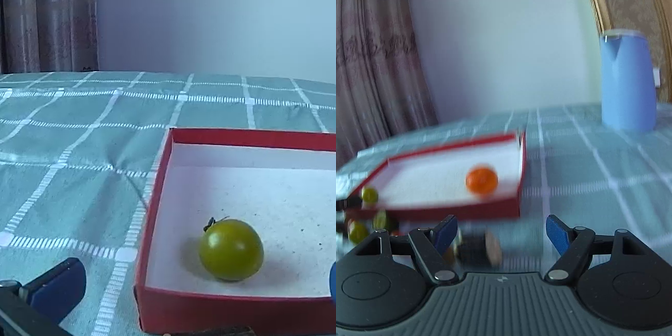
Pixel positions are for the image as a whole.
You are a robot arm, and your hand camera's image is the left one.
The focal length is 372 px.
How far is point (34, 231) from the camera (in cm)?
23.3
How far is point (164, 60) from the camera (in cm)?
124.6
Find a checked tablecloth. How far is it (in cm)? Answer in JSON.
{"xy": [20, 174], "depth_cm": 29.8}
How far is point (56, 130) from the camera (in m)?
0.389
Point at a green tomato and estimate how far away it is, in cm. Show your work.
Pixel: (230, 250)
Endpoints: (198, 249), (263, 249)
Apparent size = 263 - 198 = 65 px
Real size ≈ 3.5 cm
Depth = focal length × real size / apparent size = 372 × 3.5 / 65 = 20.0 cm
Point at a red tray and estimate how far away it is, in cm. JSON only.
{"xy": [310, 315], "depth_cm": 15.9}
